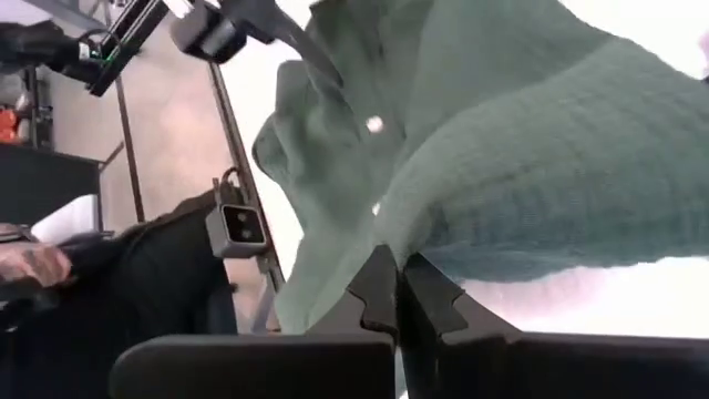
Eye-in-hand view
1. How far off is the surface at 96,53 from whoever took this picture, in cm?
59.2 cm or so.
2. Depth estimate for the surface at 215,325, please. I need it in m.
Roughly 0.817 m from the viewpoint.
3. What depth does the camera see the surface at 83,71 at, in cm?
58.8 cm.
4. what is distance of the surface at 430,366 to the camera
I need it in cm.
6.6 cm.
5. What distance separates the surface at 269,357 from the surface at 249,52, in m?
Best guess: 0.471 m.
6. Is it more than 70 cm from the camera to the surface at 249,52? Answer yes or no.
No
